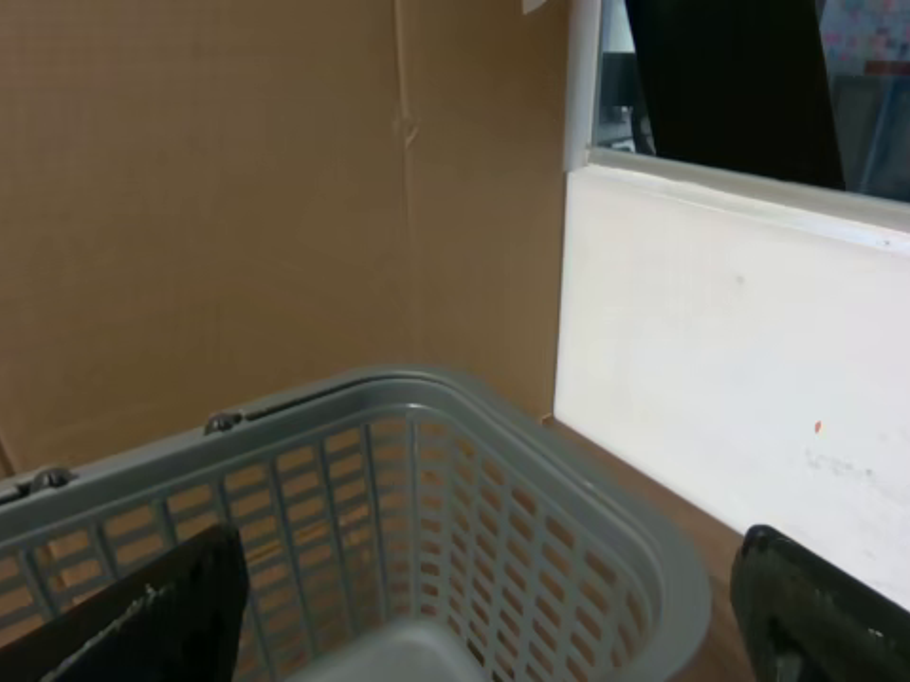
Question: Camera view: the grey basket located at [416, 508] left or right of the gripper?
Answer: left

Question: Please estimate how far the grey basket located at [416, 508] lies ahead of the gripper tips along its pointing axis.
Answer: roughly 31.4 centimeters

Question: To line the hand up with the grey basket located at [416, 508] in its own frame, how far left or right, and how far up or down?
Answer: left 5.6 centimeters; down 26.6 centimeters

